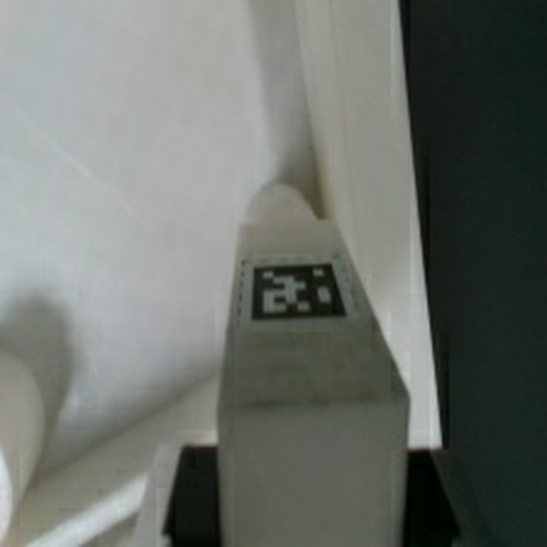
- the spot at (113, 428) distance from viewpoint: 15 centimetres
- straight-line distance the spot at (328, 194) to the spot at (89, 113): 8 centimetres
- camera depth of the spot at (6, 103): 13 centimetres
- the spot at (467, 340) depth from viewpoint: 17 centimetres
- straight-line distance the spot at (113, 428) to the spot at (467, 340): 15 centimetres
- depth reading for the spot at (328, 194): 13 centimetres
